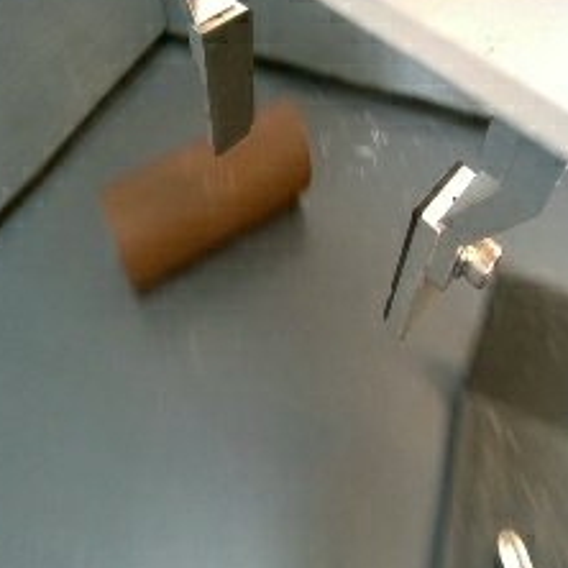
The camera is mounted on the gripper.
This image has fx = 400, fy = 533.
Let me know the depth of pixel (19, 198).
23.6 cm

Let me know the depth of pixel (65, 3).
25.8 cm

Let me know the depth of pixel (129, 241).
17.4 cm

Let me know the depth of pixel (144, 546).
14.5 cm

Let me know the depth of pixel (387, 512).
14.9 cm

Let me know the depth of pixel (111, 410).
17.1 cm

